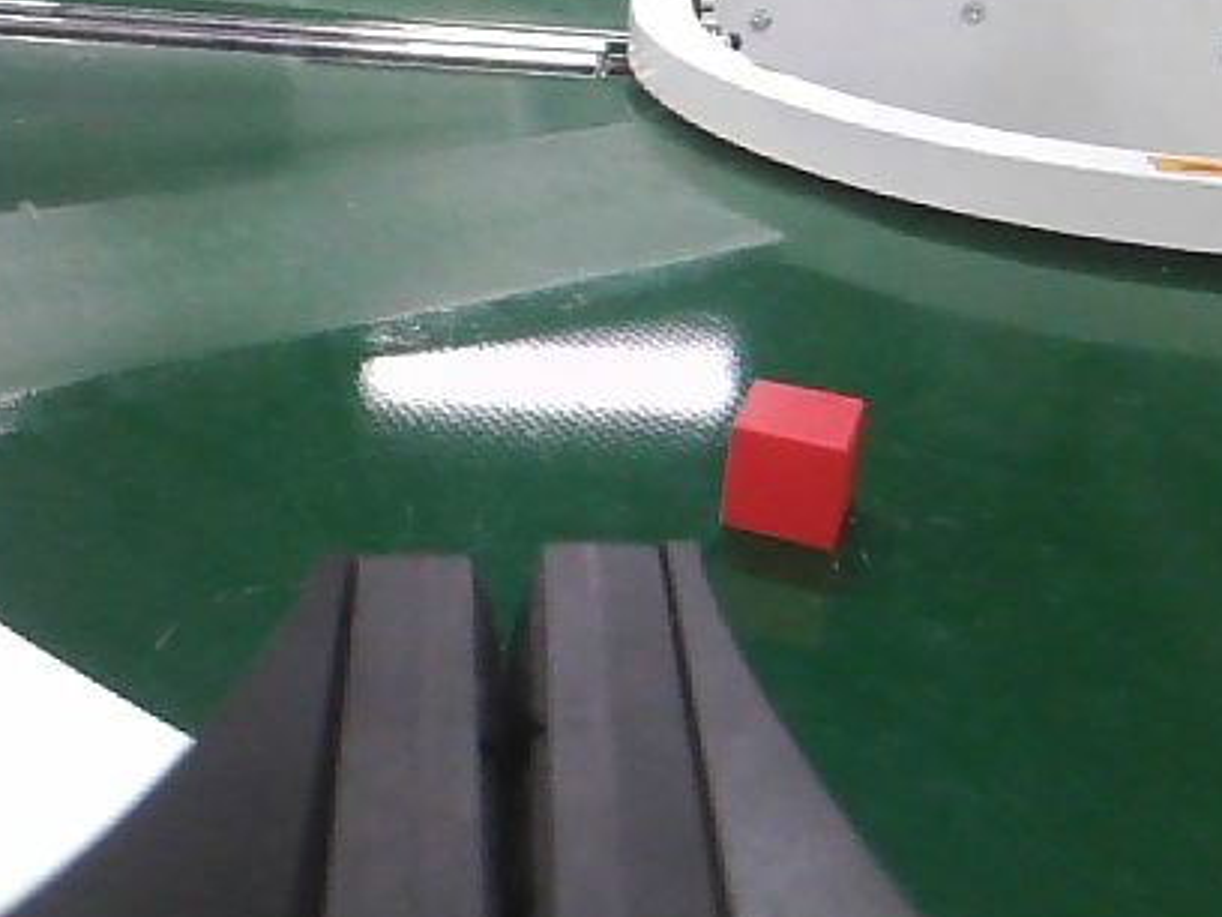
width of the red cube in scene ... 3.7 centimeters
